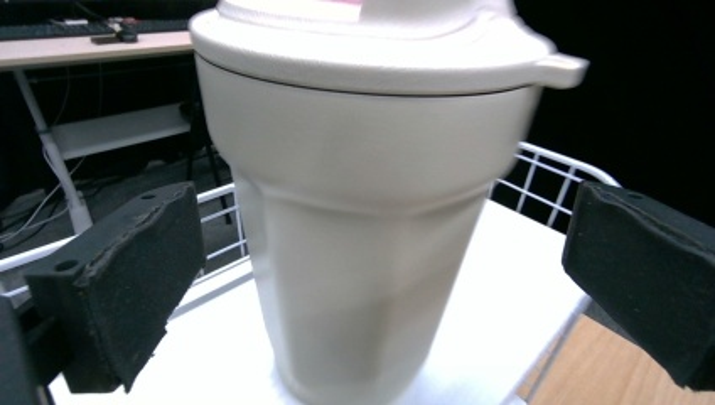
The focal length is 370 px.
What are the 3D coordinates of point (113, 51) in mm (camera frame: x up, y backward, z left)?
(503, -1206, 811)

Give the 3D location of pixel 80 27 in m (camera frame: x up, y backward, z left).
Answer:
(0.648, -1.344, 1.028)

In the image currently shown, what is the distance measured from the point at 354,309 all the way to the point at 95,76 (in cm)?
202.0

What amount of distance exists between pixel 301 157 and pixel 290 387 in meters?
0.111

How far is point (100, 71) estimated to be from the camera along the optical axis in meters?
1.635

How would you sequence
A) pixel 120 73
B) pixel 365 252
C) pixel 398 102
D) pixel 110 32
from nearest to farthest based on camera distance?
pixel 398 102
pixel 365 252
pixel 110 32
pixel 120 73

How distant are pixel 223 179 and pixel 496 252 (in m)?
1.796

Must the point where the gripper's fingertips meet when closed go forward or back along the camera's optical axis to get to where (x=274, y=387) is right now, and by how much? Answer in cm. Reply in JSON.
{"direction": "forward", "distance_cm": 4.3}

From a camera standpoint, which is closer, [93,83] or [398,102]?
[398,102]

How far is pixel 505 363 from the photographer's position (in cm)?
16.8

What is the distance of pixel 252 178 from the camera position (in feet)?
0.295

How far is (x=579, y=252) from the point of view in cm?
8.1

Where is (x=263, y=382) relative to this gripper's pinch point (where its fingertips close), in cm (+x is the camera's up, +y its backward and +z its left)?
(-7.5, -4.5, 5.0)

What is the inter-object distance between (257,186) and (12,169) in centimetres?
206.8

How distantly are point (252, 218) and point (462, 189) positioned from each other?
0.058m

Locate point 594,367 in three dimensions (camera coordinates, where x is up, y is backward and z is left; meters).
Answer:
(-0.179, -0.395, -0.258)

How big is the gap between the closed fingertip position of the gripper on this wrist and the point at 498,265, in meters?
0.142

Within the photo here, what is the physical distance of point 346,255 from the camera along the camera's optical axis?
9.4cm

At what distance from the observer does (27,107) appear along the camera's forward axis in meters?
1.419

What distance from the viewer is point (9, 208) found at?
157.0cm

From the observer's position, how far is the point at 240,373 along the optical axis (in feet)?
0.521

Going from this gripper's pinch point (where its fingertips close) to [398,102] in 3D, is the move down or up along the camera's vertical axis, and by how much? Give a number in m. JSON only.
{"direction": "up", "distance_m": 0.021}

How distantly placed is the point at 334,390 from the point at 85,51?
147.1 cm

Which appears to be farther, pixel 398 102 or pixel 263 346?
pixel 263 346

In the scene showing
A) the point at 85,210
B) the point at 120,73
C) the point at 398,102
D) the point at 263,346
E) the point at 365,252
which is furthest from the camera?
the point at 120,73

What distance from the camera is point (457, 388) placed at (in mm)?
157

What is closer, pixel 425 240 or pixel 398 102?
pixel 398 102
